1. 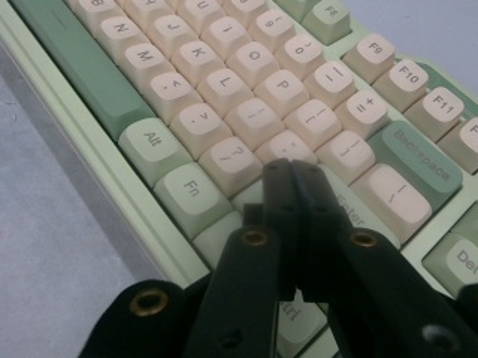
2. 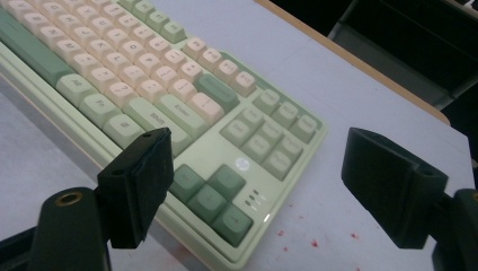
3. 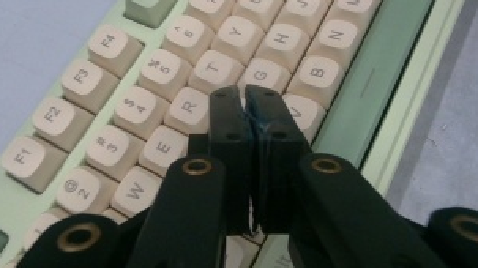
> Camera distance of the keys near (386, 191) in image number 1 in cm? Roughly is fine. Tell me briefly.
About 11 cm.
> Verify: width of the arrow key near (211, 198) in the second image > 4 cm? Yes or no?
no
